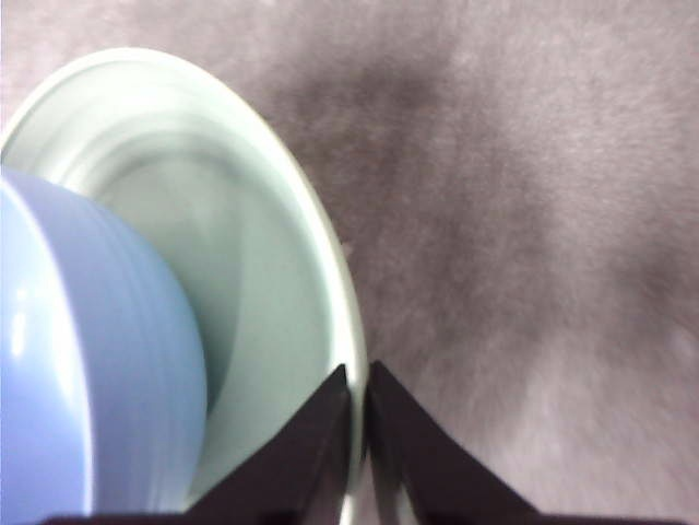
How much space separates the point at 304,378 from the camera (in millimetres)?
136

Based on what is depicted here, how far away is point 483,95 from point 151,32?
0.773 feet

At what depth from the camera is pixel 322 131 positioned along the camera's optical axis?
0.739 ft

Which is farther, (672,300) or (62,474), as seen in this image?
(62,474)

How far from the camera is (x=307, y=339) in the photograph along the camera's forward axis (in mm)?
137

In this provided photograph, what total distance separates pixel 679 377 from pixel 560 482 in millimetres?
47

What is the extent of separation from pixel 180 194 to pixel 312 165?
75mm

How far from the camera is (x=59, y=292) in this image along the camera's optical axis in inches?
4.03

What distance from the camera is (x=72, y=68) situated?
0.504 ft

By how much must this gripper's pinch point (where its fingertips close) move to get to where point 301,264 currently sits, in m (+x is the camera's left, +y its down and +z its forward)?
(0.017, -0.029, 0.016)

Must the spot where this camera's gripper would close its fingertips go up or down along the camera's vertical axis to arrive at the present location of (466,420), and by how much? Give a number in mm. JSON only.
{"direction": "down", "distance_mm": 25}

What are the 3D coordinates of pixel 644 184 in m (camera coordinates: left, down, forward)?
(-0.089, -0.024, 0.154)

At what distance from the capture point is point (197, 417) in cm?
13.1

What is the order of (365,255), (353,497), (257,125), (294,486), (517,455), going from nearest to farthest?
(294,486) → (353,497) → (257,125) → (517,455) → (365,255)

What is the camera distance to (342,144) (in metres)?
0.218

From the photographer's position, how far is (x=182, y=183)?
6.41 inches

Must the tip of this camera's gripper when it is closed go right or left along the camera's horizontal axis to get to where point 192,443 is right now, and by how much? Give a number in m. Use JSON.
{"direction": "left", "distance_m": 0.044}

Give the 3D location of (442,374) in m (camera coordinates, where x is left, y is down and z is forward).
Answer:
(-0.030, 0.041, 0.176)

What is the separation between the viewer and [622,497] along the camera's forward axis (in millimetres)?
143

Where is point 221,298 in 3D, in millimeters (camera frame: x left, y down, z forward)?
(43, 12, 154)

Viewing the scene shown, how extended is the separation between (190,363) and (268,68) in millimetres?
176

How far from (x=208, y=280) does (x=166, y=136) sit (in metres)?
0.049

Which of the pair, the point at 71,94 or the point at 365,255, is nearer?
the point at 71,94

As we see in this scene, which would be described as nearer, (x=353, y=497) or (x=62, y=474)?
(x=353, y=497)

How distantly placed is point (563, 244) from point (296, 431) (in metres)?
0.114

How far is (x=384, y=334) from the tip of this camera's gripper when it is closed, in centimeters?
6.7

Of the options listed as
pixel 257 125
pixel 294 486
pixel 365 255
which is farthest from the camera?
pixel 365 255
